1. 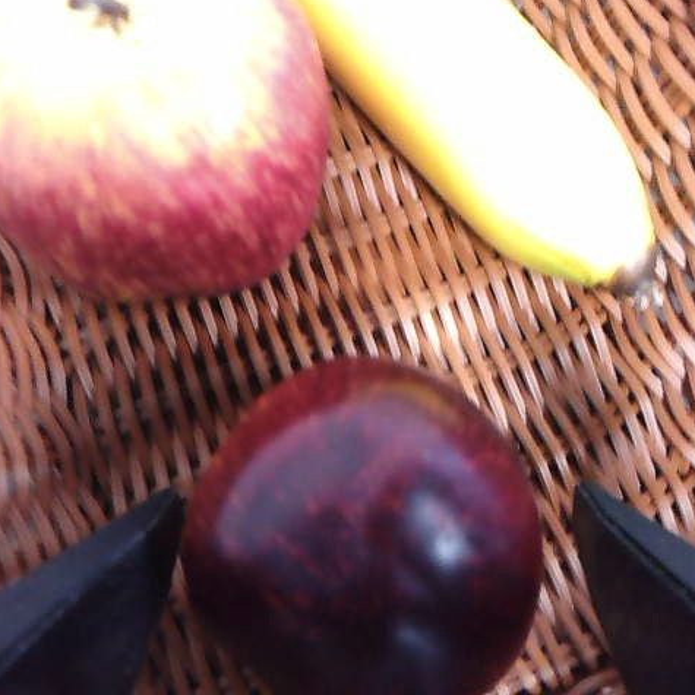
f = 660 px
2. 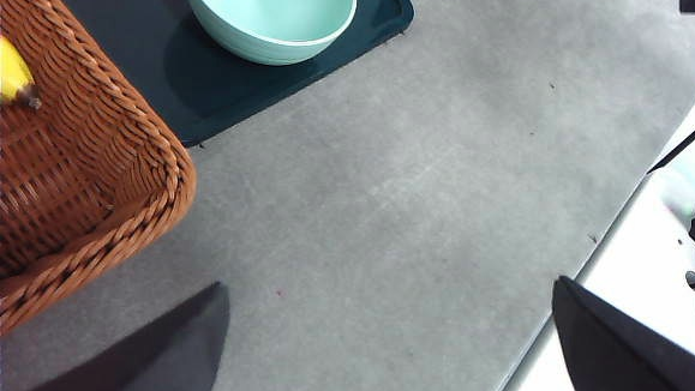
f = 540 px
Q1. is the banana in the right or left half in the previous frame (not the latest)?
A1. right

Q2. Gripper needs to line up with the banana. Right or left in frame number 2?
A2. left

